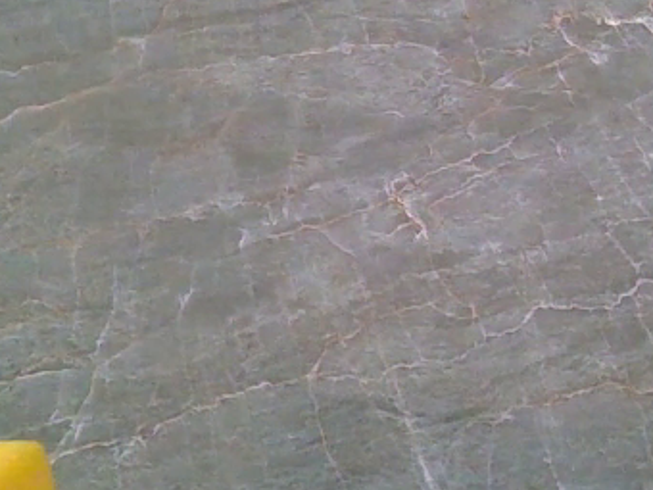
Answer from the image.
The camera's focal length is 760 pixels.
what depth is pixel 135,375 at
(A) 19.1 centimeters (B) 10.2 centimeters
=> A
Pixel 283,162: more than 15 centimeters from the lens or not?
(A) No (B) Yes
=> B
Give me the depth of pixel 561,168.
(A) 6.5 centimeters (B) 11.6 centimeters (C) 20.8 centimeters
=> C
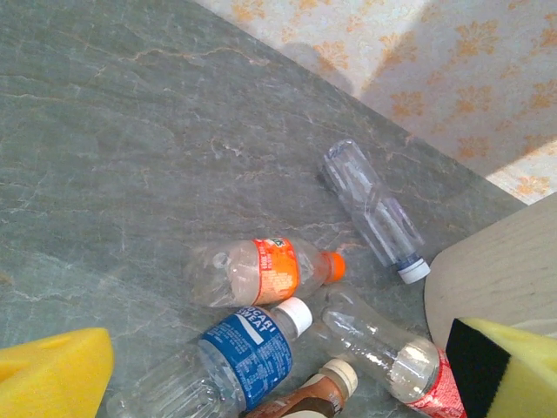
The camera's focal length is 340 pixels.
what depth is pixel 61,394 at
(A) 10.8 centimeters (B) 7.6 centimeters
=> B
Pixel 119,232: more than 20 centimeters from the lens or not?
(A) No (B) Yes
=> B
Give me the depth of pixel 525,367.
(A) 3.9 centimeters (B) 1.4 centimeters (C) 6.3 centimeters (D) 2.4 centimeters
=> C
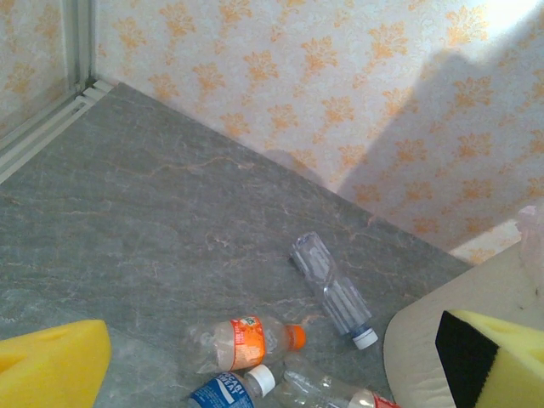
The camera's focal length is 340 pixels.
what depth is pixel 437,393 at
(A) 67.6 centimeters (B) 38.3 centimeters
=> B
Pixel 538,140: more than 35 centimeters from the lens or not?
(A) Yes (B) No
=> A
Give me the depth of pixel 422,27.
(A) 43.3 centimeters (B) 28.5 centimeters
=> A
